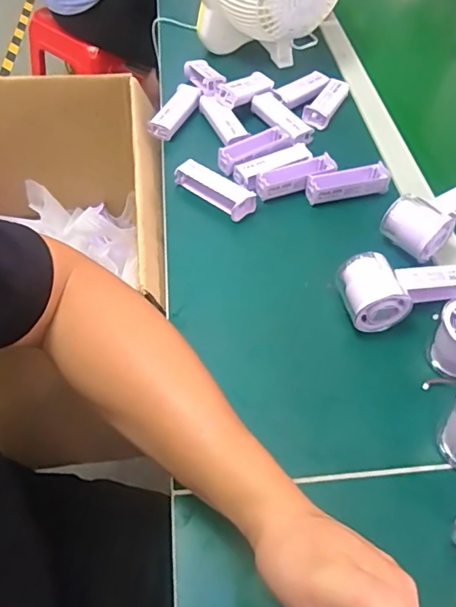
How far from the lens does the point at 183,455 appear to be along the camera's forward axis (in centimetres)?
36.5

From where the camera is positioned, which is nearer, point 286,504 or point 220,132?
point 286,504

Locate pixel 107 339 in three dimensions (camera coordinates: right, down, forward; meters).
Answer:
(-0.087, 0.024, 0.379)

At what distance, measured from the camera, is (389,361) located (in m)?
0.507

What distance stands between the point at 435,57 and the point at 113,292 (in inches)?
51.88

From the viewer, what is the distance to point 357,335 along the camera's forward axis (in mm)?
525

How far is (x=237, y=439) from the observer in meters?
0.365

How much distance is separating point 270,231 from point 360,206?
4.91 inches

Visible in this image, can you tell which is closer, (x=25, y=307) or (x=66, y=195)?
(x=25, y=307)

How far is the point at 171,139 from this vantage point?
0.691m

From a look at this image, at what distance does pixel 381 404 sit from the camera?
485mm

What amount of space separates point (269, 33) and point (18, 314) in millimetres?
610

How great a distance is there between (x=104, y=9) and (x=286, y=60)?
0.755 m

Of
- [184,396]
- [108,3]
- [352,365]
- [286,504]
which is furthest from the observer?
[108,3]

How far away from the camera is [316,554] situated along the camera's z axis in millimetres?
294

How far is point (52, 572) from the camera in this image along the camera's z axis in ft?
1.400

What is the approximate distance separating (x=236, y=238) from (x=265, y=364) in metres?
0.162

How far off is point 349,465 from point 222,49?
0.668 metres

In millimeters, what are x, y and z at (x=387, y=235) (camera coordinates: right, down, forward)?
(183, -80, 594)

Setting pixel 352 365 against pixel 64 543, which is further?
pixel 352 365

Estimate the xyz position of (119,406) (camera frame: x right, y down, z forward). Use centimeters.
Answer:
(-7.7, 7.1, 38.1)

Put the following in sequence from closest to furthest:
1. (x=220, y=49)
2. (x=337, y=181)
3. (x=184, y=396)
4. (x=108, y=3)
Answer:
(x=184, y=396) < (x=337, y=181) < (x=220, y=49) < (x=108, y=3)

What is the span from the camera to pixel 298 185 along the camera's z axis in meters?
0.633
